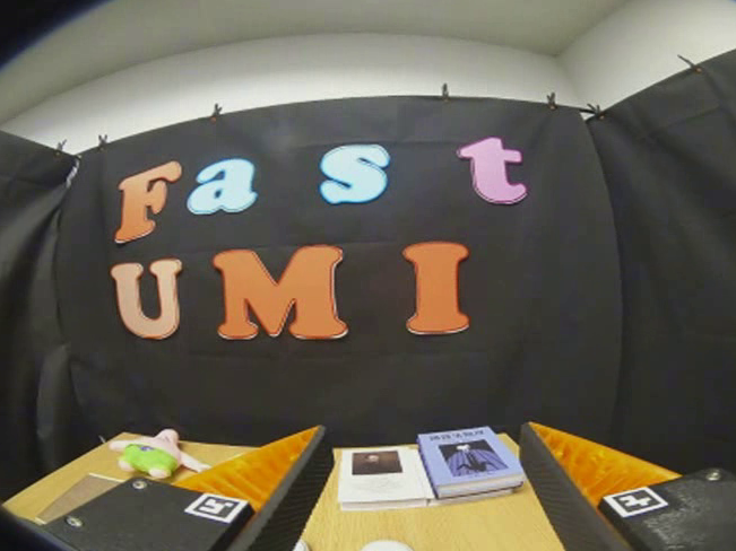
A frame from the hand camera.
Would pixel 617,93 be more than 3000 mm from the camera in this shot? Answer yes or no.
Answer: no
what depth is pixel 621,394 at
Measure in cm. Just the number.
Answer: 90.4
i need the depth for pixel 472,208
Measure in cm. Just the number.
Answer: 100.1
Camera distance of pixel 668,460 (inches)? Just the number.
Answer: 26.7
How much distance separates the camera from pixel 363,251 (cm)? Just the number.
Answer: 99.5
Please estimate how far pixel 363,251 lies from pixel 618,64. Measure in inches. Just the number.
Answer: 64.5
